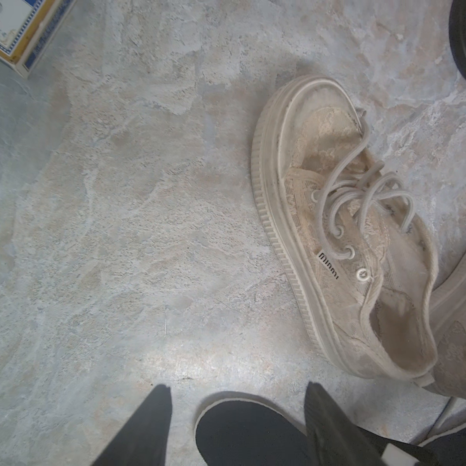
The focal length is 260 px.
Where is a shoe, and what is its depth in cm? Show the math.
Location: (353, 243)
Edges: (286, 84), (409, 379)
Span in the image = sqrt((409 - 286)**2 + (379 - 84)**2) = 320 px
Physical span ~ 22.4 cm
Distance = focal length * physical span / span in the image = 260 * 22.4 / 320 = 18.2 cm
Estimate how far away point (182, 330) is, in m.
0.227
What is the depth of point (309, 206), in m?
0.197
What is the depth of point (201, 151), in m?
0.219
